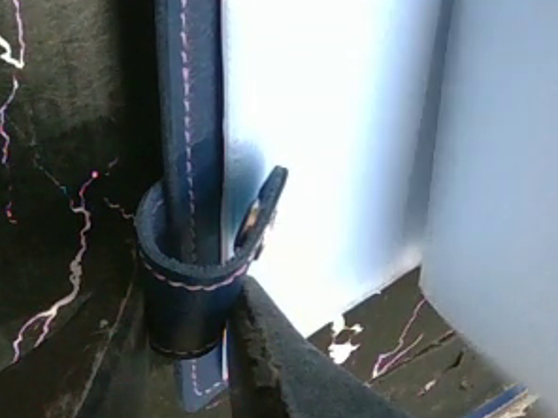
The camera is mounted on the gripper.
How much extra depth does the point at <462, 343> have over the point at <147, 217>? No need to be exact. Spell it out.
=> one hundred fifty-three millimetres
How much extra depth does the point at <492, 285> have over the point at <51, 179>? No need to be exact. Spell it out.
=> forty-one millimetres
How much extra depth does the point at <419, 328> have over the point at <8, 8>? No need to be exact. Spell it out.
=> one hundred thirty-six millimetres
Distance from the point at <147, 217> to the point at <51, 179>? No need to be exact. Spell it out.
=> eighteen millimetres
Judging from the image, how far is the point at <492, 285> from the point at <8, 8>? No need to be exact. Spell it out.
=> one hundred eleven millimetres
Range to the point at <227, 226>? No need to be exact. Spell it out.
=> one hundred thirty-nine millimetres
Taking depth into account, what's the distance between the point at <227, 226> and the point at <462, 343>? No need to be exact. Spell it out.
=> one hundred sixty-two millimetres
